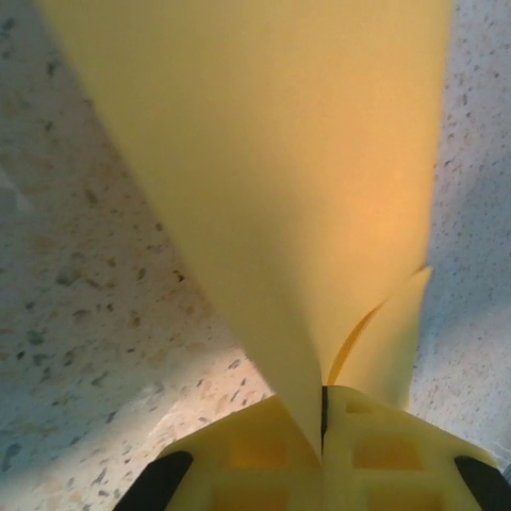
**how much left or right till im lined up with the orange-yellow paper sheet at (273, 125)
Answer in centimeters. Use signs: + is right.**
-1.2

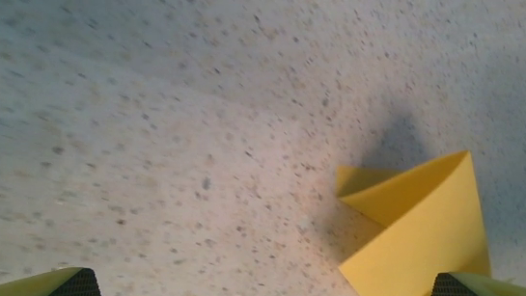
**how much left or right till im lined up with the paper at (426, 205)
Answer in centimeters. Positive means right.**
8.6

